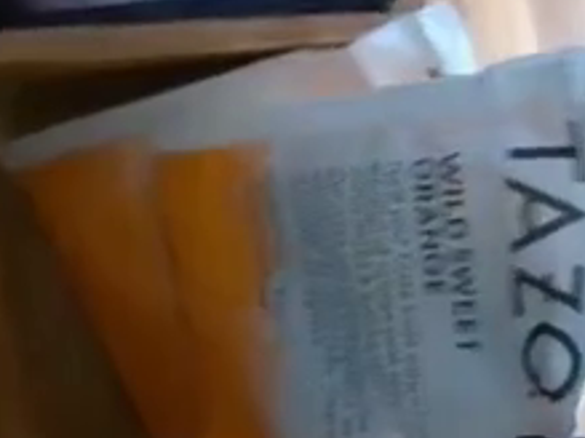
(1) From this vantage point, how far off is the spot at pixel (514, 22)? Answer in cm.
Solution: 21.2
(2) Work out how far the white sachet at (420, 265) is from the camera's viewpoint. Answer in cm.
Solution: 11.3
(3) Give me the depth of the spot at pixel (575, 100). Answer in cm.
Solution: 10.0
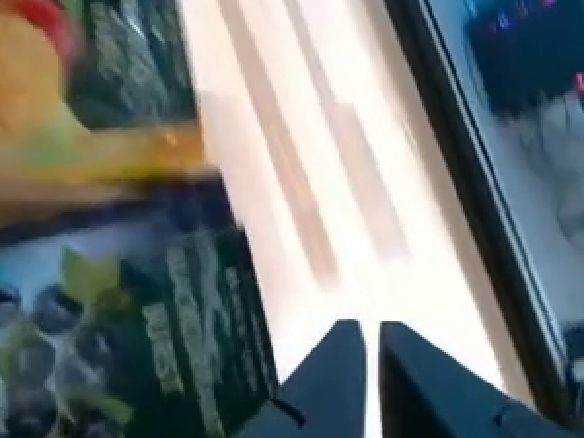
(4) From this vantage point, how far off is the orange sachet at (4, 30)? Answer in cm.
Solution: 14.3
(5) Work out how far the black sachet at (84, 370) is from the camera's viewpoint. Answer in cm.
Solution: 12.3
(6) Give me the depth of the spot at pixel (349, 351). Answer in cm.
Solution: 9.0
